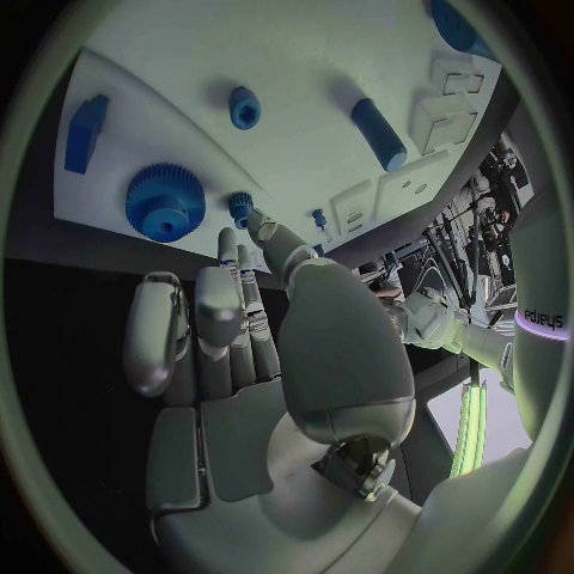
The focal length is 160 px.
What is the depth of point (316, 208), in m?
0.18
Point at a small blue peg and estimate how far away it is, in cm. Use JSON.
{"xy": [240, 206], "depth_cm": 12.3}
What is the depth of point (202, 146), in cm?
7.8
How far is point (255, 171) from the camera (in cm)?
9.9
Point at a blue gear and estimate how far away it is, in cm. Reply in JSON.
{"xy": [165, 199], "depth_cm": 8.1}
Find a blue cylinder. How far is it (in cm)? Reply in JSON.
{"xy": [378, 132], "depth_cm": 6.2}
